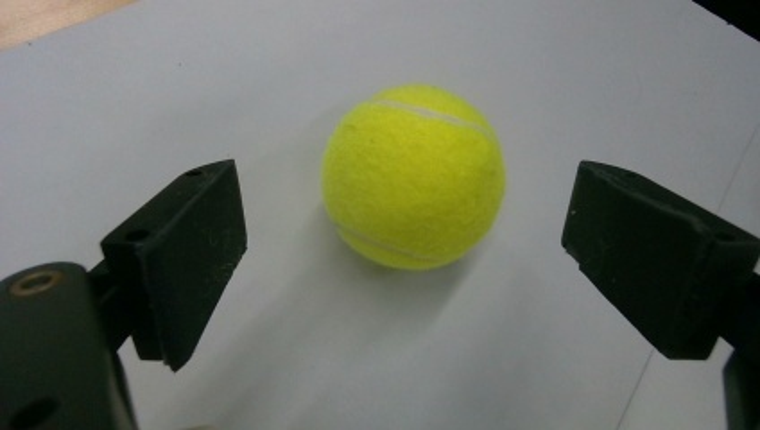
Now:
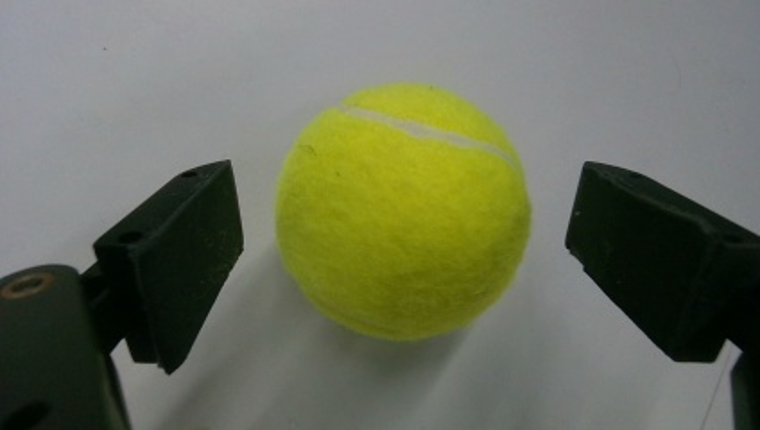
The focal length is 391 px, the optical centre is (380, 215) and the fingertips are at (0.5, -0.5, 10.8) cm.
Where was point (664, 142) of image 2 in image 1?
[629, 140]
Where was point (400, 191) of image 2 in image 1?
[414, 150]
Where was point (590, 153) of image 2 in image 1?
[567, 148]
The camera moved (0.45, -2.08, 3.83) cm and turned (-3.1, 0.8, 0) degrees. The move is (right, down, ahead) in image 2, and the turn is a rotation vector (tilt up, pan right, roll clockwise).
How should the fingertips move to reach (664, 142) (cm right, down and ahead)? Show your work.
Match in image 1: (629, 140)
Lens distortion: small
With the camera's turn undone = (629, 140) rotated by (3.1, -0.8, 0) degrees = (624, 119)
Disparity in x = 624 − 664 = -40 px
Pixels from centre = 624 − 380 = 244 px
Depth = (focal length × move right − pixels from centre × move ahead) ÷ disparity = (391 × 0.45 − 244 × 3.83) ÷ (-40) = (175.95 − 934.52) ÷ (-40) = -758.57 ÷ (-40) = 19.0 cm
Right of the camera ≈ 14.0 cm
Down from the camera ≈ -3.6 cm
From the fingertips = (right, down, depth) − fingertips = (14.0, -3.6, 19.0) − (0.5, -0.5, 10.8) = (13.5, -3.1, 8.2) cm
Between the fingers? no
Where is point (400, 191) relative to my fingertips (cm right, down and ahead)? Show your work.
Match in image 1: (414, 150)
Lens distortion: small
With the camera's turn undone = (414, 150) rotated by (3.1, -0.8, 0) degrees = (409, 128)
Disparity in y = 128 − 191 = -63 px
Pixels from centre = 128 − 215 = -87 px
Depth = (focal length × move down − pixels from centre × move ahead) ÷ disparity = (391 × (-2.08) − (-87) × 3.83) ÷ (-63) = (-813.28 − (-333.21)) ÷ (-63) = -480.07 ÷ (-63) = 7.6 cm
Right of the camera = (x − centre x) × depth ÷ focal length = (400 − 380) × 7.6 ÷ 391 = 0.4 cm
Down from the camera = (y − centre y) × depth ÷ focal length = (191 − 215) × 7.6 ÷ 391 = -0.5 cm
From the fingertips = (right, down, depth) − fingertips = (0.4, -0.5, 7.6) − (0.5, -0.5, 10.8) = (-0.1, 0.0, -3.2) cm
Between the fingers? maybe
